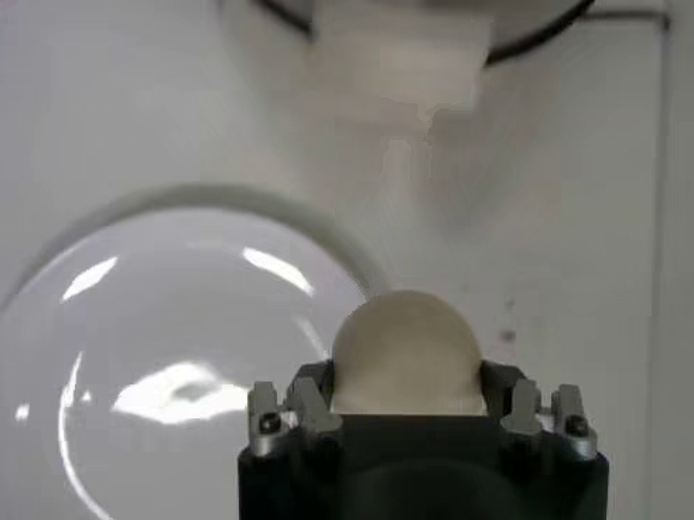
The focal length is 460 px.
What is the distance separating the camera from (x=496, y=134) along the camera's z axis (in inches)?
16.53

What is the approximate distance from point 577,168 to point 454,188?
0.409 ft

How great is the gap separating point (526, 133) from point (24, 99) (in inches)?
16.76

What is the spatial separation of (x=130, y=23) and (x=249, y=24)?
96 millimetres

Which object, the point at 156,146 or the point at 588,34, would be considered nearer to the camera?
the point at 156,146

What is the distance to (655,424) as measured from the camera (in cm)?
41.6

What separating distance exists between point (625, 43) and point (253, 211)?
0.396m

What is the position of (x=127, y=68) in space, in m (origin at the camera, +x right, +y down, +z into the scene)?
(-0.179, -0.158, 0.396)

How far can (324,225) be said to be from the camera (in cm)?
40.4

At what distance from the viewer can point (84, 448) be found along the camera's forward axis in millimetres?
379

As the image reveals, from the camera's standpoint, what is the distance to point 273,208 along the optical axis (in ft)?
1.315

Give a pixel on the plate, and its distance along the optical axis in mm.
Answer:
(142, 368), 384 mm

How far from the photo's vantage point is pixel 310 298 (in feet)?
1.270

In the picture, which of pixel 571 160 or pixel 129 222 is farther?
pixel 571 160

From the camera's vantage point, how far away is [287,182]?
1.322ft

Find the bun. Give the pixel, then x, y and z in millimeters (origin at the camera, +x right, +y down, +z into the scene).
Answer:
[406,353], at (28, 43, 211)

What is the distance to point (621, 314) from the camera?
0.422m

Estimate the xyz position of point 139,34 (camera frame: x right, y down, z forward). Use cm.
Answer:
(-17.1, -18.7, 39.7)
